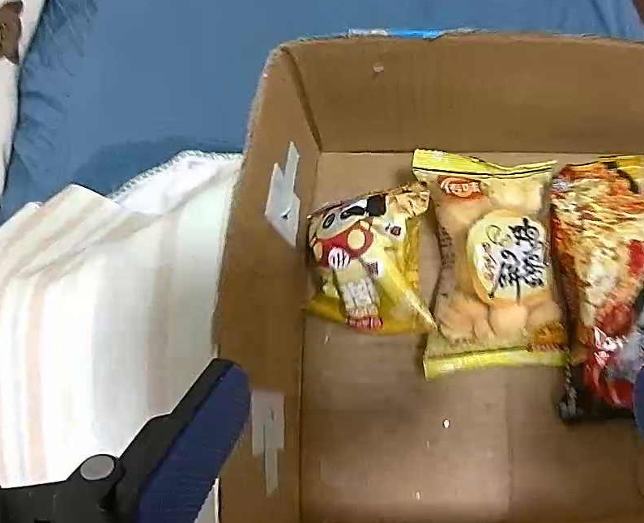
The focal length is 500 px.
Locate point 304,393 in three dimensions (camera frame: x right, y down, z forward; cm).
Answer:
(-1.2, 7.5, 27.7)

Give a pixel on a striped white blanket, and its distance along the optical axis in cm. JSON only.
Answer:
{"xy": [56, 319], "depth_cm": 28.6}

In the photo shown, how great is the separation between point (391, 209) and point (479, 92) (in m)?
0.081

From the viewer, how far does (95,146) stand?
75.6 cm

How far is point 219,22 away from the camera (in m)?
0.797

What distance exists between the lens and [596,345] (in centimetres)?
22.3

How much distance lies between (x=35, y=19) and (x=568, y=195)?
104.4cm

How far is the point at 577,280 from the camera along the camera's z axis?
0.784 feet

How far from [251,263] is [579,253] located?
0.169m

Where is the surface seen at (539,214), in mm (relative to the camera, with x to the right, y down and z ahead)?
(121, -25, 258)

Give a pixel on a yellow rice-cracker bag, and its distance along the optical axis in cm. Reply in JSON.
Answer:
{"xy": [493, 278], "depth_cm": 23.9}

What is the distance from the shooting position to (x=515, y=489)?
239 mm

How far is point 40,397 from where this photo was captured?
278mm

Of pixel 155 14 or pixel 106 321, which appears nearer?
pixel 106 321

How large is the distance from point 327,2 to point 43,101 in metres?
0.560

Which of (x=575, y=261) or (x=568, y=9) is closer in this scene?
(x=575, y=261)

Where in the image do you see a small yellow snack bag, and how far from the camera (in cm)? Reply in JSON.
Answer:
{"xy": [368, 266], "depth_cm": 24.9}

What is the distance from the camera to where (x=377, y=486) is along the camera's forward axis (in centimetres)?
25.5

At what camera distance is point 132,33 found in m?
0.822
